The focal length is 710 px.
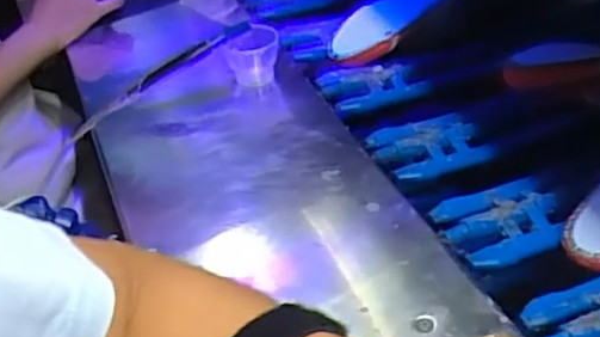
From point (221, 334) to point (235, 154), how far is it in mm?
433

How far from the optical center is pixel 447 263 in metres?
0.57

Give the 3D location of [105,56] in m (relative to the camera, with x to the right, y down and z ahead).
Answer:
(-0.250, -0.144, 0.944)

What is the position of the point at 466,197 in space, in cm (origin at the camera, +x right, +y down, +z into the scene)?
(16.3, 2.8, 68.4)

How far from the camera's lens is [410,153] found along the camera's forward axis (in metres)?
0.74

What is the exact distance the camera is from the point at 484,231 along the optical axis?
25.22 inches

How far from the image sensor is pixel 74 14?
85.9 cm

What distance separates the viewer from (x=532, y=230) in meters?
0.65

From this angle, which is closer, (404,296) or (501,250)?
(404,296)

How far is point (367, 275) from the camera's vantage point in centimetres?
57.8

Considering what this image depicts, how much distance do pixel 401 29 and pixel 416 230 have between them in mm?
348

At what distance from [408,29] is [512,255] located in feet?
1.15

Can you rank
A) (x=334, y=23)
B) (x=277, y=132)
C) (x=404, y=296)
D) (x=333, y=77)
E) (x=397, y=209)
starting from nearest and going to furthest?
1. (x=404, y=296)
2. (x=397, y=209)
3. (x=277, y=132)
4. (x=333, y=77)
5. (x=334, y=23)

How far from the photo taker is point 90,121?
76.3 cm

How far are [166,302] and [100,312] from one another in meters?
0.03

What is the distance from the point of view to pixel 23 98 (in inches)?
35.78

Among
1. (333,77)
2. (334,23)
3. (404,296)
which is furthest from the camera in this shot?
(334,23)

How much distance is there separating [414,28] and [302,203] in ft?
1.08

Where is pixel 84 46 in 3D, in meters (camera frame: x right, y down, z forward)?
(-0.273, -0.155, 0.928)

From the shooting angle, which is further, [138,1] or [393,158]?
[138,1]

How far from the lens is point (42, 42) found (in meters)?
0.88

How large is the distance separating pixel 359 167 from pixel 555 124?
0.916ft

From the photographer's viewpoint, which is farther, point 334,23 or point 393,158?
point 334,23
